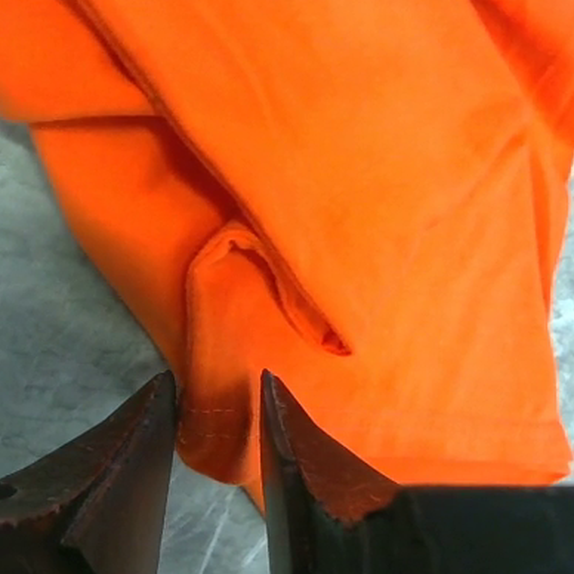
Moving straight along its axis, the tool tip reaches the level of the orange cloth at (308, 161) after 4.7 cm.
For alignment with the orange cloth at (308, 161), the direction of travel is right.
